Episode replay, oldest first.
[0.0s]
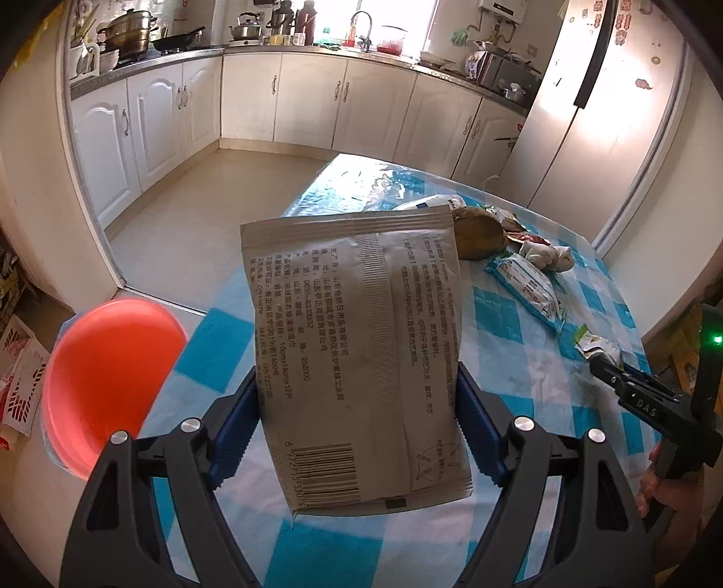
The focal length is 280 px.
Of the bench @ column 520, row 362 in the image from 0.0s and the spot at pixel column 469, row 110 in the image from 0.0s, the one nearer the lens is the bench @ column 520, row 362 in the image from 0.0s.
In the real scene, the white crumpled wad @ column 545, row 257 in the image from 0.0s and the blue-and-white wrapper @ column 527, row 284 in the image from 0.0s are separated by 6.9 cm, point to point.
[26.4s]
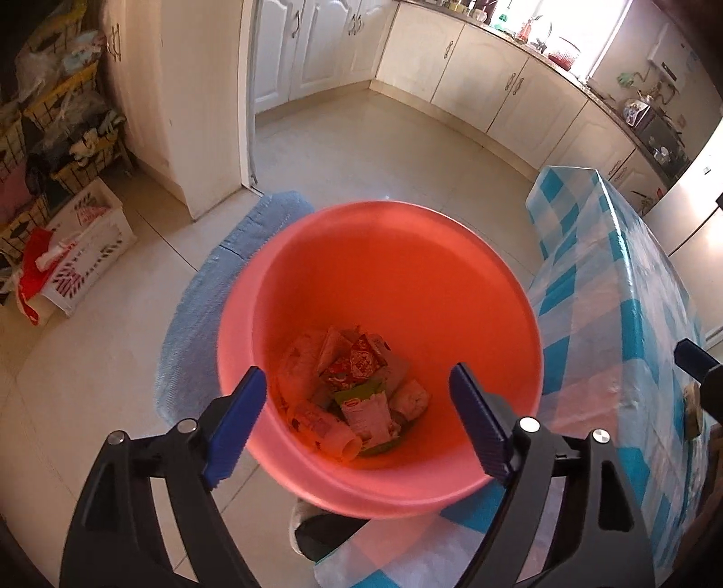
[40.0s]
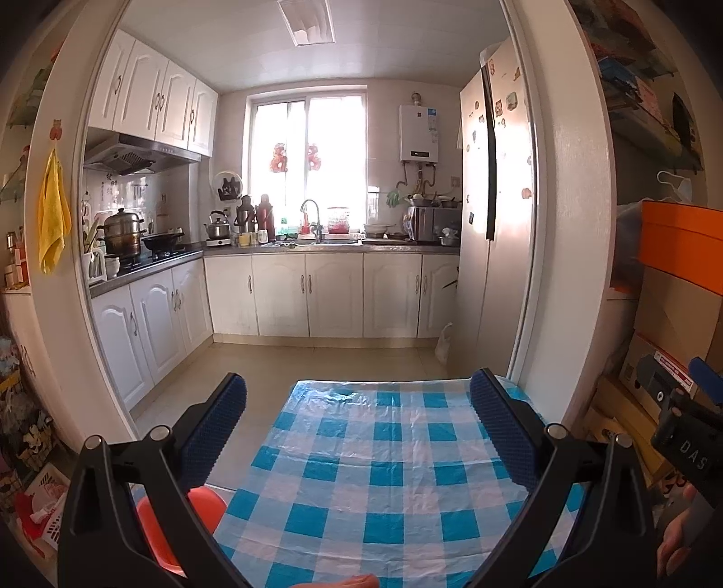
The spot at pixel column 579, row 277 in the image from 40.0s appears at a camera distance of 41.4 cm.
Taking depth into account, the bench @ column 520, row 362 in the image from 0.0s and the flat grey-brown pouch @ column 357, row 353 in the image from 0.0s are 18.5 cm apart.
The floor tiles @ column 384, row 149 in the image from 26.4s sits 114.9 cm from the camera.
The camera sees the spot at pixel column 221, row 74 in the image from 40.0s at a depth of 153.9 cm.
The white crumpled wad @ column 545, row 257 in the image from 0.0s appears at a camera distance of 28.9 cm.
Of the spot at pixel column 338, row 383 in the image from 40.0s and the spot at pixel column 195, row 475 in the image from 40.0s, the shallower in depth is the spot at pixel column 195, row 475 in the image from 40.0s.
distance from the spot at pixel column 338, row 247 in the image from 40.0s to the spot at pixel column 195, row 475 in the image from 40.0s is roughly 184.3 cm
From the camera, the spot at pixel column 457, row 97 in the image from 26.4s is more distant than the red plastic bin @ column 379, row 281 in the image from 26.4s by 104.0 cm.
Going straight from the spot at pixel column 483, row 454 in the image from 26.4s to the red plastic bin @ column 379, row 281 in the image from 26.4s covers 19.7 cm.
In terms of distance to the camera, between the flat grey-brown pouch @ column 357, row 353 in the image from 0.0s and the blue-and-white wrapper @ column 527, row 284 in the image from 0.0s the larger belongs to the blue-and-white wrapper.
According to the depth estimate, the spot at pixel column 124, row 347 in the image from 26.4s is 51.5 cm from the camera.
